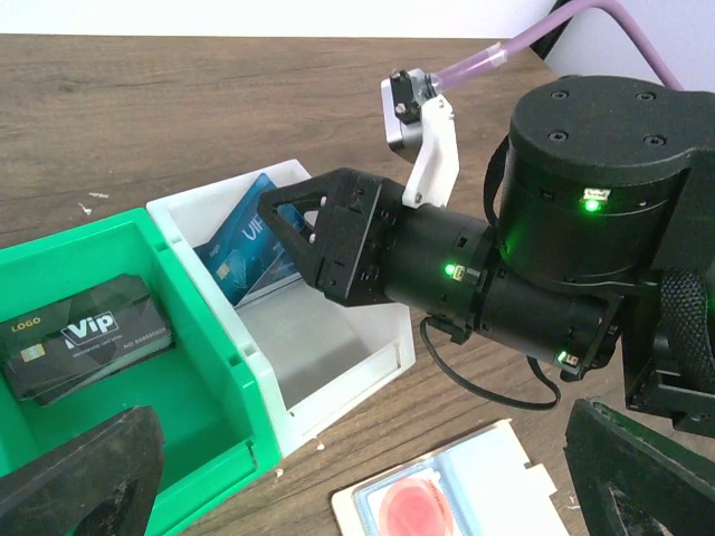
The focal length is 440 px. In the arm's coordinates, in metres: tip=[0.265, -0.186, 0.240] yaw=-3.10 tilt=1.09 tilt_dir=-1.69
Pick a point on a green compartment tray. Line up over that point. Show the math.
Green compartment tray: pixel (199, 385)
Going straight down, the gripper lands at: (265, 532)
Error right in the picture: about -0.056 m
Error up in the picture: about 0.087 m
Picture right, in the arm's axes = (cos(yaw), sin(yaw)) = (cos(-3.10), sin(-3.10)) = (-0.999, -0.042)
Picture up, in the arm's axes = (-sin(yaw), cos(yaw)) = (0.042, -0.999)
Move = error right * picture right + error up * picture up = -0.056 * (-0.999, -0.042) + 0.087 * (0.042, -0.999) = (0.060, -0.085) m
Target = tip + move = (0.265, -0.186) + (0.060, -0.085) = (0.325, -0.271) m
Length of the move = sqrt(0.060^2 + (-0.085)^2) = 0.104 m
Lined up to begin with (within 0.02 m)? 0.104 >= 0.02, so no
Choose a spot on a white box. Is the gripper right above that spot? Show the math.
White box: pixel (318, 356)
Going straight down, the gripper lands at: (265, 532)
Error right in the picture: about 0.028 m
Error up in the picture: about 0.122 m
Picture right, in the arm's axes = (cos(yaw), sin(yaw)) = (cos(-3.10), sin(-3.10)) = (-0.999, -0.042)
Picture up, in the arm's axes = (-sin(yaw), cos(yaw)) = (0.042, -0.999)
Move = error right * picture right + error up * picture up = 0.028 * (-0.999, -0.042) + 0.122 * (0.042, -0.999) = (-0.023, -0.123) m
Target = tip + move = (0.265, -0.186) + (-0.023, -0.123) = (0.242, -0.309) m
Length of the move = sqrt((-0.023)^2 + (-0.123)^2) = 0.125 m
Lined up (within 0.02 m)? 0.125 >= 0.02, so no
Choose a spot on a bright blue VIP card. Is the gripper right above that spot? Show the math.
Bright blue VIP card: pixel (244, 257)
Going straight down, the gripper lands at: (265, 532)
Error right in the picture: about -0.040 m
Error up in the picture: about 0.167 m
Picture right, in the arm's axes = (cos(yaw), sin(yaw)) = (cos(-3.10), sin(-3.10)) = (-0.999, -0.042)
Picture up, in the arm's axes = (-sin(yaw), cos(yaw)) = (0.042, -0.999)
Move = error right * picture right + error up * picture up = -0.040 * (-0.999, -0.042) + 0.167 * (0.042, -0.999) = (0.047, -0.165) m
Target = tip + move = (0.265, -0.186) + (0.047, -0.165) = (0.312, -0.351) m
Length of the move = sqrt(0.047^2 + (-0.165)^2) = 0.172 m
Lined up (within 0.02 m)? 0.172 >= 0.02, so no
